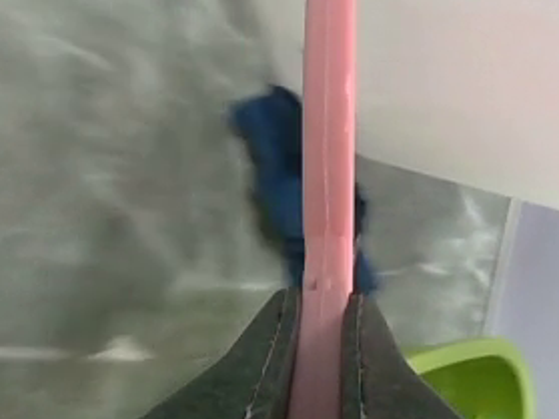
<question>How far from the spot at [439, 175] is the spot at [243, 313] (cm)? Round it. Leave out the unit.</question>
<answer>11</answer>
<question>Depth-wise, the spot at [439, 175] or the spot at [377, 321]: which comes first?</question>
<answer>spot at [377, 321]</answer>
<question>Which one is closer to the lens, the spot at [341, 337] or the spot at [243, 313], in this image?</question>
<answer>spot at [341, 337]</answer>
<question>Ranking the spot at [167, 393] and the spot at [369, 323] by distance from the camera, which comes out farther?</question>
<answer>spot at [167, 393]</answer>
